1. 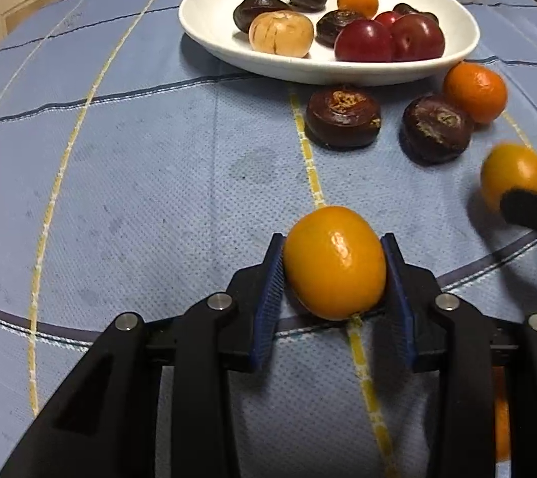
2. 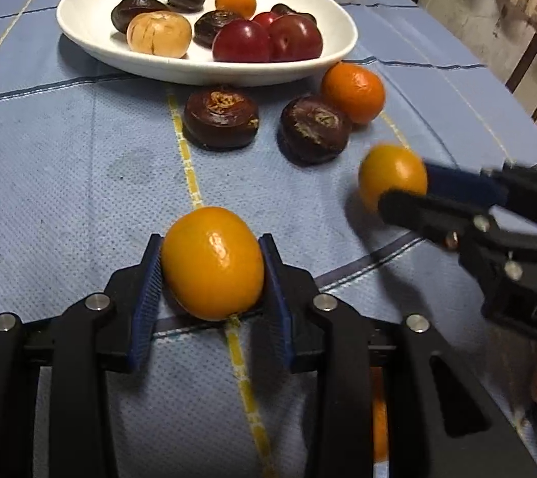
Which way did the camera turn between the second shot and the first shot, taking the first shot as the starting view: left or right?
right
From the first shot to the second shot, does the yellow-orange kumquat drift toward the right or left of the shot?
left
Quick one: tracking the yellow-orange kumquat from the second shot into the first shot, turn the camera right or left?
right
